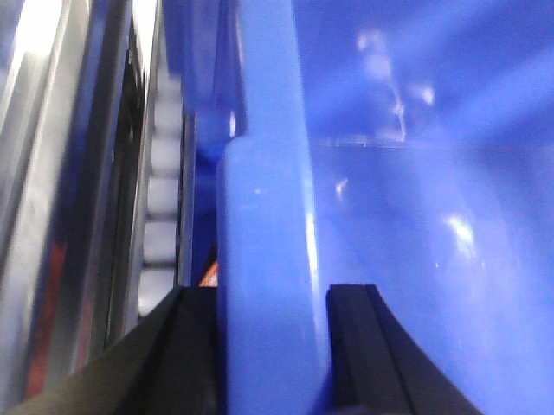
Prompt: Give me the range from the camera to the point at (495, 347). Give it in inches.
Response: 10.6

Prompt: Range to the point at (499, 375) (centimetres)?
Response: 26.3

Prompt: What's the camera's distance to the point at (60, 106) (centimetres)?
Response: 31.3

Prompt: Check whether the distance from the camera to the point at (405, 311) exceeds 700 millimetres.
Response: No.

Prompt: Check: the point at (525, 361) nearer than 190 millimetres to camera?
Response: No.

